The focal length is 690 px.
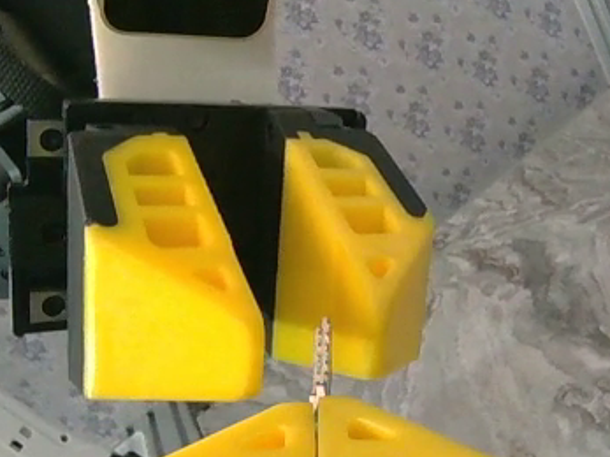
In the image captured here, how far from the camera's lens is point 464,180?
894 millimetres

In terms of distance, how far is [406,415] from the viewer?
0.60m

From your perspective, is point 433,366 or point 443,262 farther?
point 443,262

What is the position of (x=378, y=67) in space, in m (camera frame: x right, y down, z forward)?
(0.089, -0.193, 0.813)

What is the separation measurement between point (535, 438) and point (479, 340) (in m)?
0.13

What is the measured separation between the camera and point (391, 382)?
64.9 cm

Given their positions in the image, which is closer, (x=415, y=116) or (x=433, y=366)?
(x=433, y=366)

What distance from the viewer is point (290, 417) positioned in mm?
87

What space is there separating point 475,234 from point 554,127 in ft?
0.85

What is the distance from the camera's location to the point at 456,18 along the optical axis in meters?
0.83

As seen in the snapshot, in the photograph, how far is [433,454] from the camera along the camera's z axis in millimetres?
76

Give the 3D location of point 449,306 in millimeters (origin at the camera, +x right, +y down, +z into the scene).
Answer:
(144, 77, 689)

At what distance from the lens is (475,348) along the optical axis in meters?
0.62

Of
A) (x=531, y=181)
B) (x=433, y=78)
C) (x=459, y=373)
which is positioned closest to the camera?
(x=459, y=373)

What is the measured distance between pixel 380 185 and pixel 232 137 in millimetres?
50

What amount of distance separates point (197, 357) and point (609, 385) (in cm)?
47.7

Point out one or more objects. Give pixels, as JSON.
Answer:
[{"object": "key", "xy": [319, 371]}]

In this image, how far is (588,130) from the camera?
803mm
